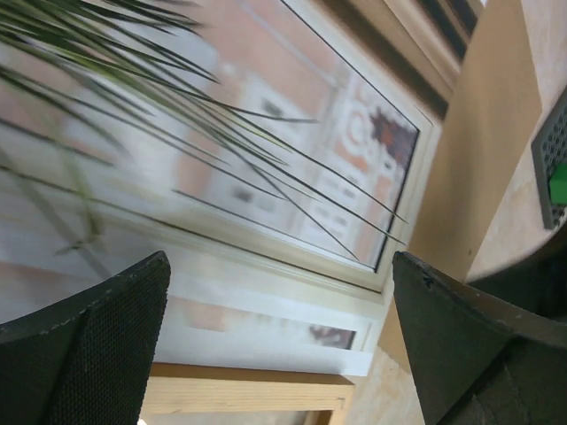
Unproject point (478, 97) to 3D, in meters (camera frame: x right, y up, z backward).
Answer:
(0.157, 0.092, -0.306)

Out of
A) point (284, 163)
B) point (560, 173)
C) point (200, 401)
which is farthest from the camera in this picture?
point (560, 173)

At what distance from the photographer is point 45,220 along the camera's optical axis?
129mm

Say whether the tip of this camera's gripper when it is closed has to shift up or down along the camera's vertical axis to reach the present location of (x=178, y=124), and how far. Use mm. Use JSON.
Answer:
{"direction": "up", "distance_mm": 54}

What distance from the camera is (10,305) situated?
0.416 ft

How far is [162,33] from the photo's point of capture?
0.142 m

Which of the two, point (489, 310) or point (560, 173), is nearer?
point (489, 310)

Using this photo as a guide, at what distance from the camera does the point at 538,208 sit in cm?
43.9

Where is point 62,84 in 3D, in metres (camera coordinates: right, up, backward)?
(-0.073, 0.042, -0.125)

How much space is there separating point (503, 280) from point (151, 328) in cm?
23.3

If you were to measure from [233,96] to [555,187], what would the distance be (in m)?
0.405

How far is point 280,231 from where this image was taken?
0.632 ft

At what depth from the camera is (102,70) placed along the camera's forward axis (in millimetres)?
132

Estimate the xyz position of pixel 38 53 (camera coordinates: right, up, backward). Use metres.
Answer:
(-0.078, 0.051, -0.120)

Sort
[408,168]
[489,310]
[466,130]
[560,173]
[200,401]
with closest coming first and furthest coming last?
[489,310] → [200,401] → [408,168] → [466,130] → [560,173]

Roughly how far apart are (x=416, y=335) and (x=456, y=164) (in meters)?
0.213

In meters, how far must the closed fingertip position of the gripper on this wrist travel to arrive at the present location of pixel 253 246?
0.038

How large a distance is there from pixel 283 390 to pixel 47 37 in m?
0.182

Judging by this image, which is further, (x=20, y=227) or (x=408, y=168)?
(x=408, y=168)

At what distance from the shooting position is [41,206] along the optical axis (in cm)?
12.8

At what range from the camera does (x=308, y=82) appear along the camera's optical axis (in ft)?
0.627

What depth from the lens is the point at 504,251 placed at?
1.293 ft

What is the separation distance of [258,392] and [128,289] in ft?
0.354

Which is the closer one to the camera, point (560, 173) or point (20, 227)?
point (20, 227)

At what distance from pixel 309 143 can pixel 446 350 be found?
0.123 meters

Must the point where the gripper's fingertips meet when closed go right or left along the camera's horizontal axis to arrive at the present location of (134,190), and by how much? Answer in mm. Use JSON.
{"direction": "left", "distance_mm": 56}

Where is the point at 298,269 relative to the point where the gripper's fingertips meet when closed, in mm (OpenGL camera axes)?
(9, -11, -55)
